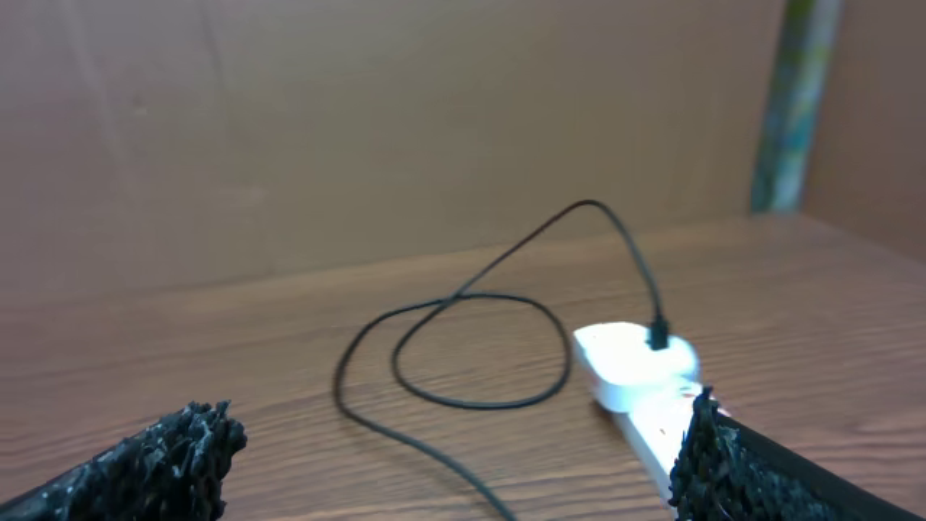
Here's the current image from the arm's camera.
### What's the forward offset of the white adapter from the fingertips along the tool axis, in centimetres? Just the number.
17.1

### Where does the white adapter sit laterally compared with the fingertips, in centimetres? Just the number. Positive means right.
+11.9

